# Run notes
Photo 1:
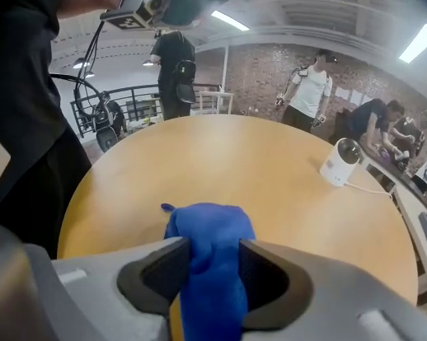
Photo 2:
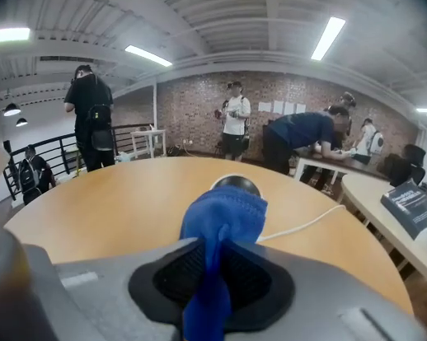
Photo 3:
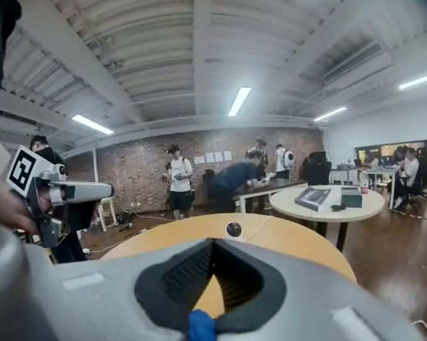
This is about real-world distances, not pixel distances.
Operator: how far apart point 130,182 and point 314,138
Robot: Somewhere around 6.766 meters.
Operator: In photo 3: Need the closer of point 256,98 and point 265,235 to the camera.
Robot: Should be point 265,235.
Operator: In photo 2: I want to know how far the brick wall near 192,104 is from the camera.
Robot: Looks like 3.310 meters.
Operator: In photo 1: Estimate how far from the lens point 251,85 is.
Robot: Close to 3.195 meters.
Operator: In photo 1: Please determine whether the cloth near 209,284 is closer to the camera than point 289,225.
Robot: Yes.
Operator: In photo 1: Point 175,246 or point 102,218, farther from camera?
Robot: Point 102,218 is the more distant one.
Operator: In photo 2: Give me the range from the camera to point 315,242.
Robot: 0.162 meters, roughly.
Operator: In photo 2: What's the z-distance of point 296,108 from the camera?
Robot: Approximately 2.382 meters.
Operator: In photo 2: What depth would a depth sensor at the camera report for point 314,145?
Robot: I'd say 1.229 meters.
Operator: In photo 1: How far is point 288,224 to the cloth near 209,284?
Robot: It's about 0.136 meters.
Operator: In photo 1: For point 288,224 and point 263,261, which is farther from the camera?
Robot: Farther: point 288,224
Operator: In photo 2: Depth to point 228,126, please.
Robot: Close to 2.019 meters.
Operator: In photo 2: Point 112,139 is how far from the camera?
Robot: Its depth is about 1.143 meters.
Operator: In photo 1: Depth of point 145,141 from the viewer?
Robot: The depth is 0.333 meters.
